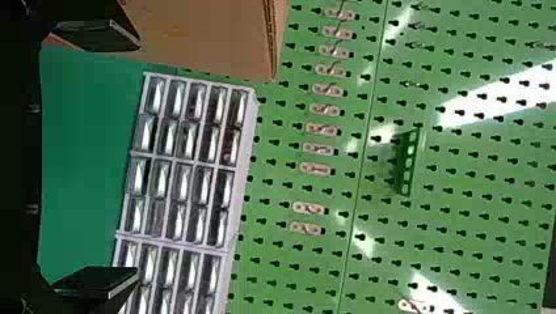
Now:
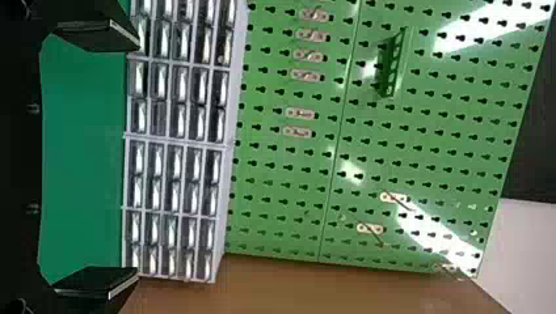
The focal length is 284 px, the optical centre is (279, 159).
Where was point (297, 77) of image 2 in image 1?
[306, 170]
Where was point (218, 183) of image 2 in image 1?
[214, 294]
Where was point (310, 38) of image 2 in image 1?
[320, 132]
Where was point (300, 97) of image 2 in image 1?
[310, 191]
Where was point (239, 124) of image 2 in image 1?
[243, 218]
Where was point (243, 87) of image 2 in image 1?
[249, 179]
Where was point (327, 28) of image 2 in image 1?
[338, 122]
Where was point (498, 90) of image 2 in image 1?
[523, 190]
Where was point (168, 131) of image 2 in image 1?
[164, 232]
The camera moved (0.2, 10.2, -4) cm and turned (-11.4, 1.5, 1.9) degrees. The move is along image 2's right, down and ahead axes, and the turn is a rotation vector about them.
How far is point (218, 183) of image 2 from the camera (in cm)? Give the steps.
Same point in image 1: (214, 294)
Lens distortion: small
With the camera's turn undone = (214, 294) rotated by (11.4, -1.5, -1.9) degrees = (214, 233)
Disparity in y = 233 - 183 = 50 px
Pixels from centre = 233 - 159 = 74 px
Depth = (focal length * move down - pixels from centre * move ahead) / disparity = (284 * 10.2 - 74 * (-4)) / 50 = (2896.8 - (-296)) / 50 = 3192.8 / 50 = 63.9 cm
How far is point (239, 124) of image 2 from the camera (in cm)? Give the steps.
Same point in image 1: (243, 218)
Lens distortion: small
With the camera's turn undone = (243, 218) rotated by (11.4, -1.5, -1.9) degrees = (237, 162)
Disparity in y = 162 - 124 = 38 px
Pixels from centre = 162 - 159 = 3 px
Depth = (focal length * move down - pixels from centre * move ahead) / disparity = (284 * 10.2 - 3 * (-4)) / 38 = (2896.8 - (-12)) / 38 = 2908.8 / 38 = 76.5 cm
